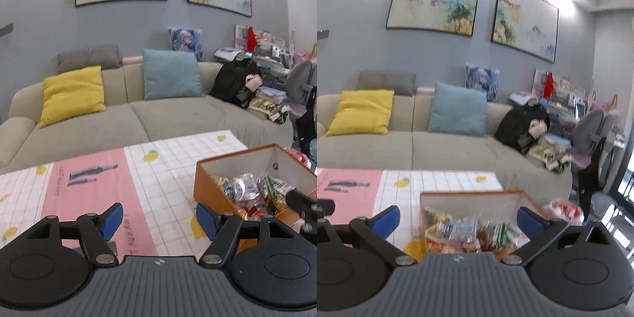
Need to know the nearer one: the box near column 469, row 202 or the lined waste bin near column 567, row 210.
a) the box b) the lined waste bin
a) the box

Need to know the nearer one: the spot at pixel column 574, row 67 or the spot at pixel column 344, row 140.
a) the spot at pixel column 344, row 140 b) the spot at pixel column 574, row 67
a) the spot at pixel column 344, row 140

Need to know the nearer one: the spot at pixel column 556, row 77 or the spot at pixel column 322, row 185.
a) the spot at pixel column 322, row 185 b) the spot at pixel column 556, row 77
a) the spot at pixel column 322, row 185

